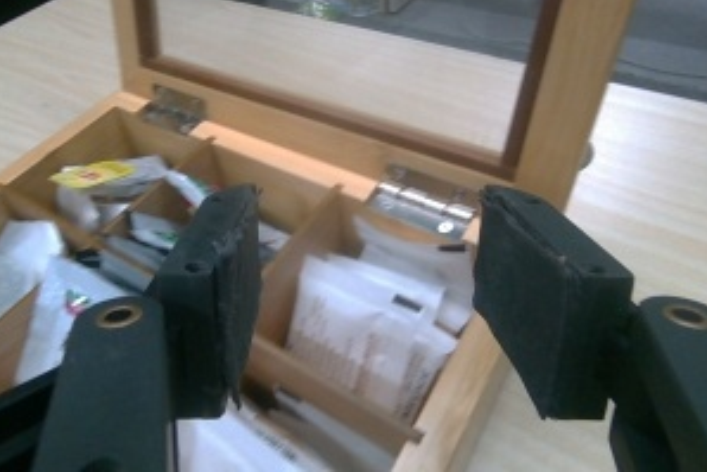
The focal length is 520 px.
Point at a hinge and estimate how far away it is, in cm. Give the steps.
Location: (418, 198)
Opposite edges: (416, 223), (433, 179)
Size in the image = √((433 − 416)² + (223 − 179)²) = 47 px
Real size ≈ 1.8 cm
Distance from the camera = focal length × real size / size in the image = 520 × 1.8 / 47 = 19.9 cm
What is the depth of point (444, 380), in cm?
14.6
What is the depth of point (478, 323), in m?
0.157
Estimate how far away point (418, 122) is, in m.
0.202
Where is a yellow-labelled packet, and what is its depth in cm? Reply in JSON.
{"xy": [84, 176], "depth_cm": 23.5}
